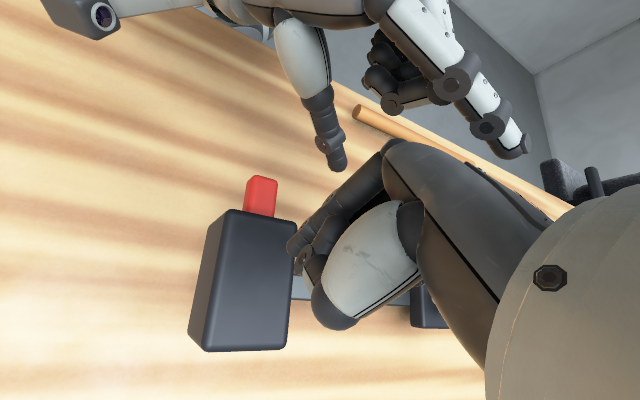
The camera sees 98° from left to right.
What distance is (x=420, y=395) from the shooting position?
354mm

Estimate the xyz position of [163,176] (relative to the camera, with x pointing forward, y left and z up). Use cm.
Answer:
(25.9, 14.5, 2.2)

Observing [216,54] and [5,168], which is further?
[216,54]

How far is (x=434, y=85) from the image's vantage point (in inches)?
4.08

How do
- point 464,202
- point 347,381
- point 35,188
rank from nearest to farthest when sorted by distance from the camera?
point 464,202, point 35,188, point 347,381

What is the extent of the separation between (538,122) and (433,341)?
364.6cm

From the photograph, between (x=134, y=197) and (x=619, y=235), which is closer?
(x=619, y=235)

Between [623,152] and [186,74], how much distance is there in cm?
369.2

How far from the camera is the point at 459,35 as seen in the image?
99.46 inches

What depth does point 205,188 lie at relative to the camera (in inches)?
10.90

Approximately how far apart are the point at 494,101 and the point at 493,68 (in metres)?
3.378

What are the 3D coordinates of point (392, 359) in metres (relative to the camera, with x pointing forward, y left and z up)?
(0.345, -0.089, -0.196)

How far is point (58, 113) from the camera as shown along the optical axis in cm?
22.9

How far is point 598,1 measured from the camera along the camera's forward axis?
8.370 ft

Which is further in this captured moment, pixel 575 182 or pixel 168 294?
pixel 575 182

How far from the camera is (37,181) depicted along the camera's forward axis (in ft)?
0.696

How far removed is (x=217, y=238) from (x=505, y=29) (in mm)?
3769

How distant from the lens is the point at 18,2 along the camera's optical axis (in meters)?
0.234

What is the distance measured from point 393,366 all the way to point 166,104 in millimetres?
390

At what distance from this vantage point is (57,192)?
0.711 ft

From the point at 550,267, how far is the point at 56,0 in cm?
19.5

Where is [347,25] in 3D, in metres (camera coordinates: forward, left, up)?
(0.107, -0.011, 0.067)

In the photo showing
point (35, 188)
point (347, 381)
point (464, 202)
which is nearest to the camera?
point (464, 202)
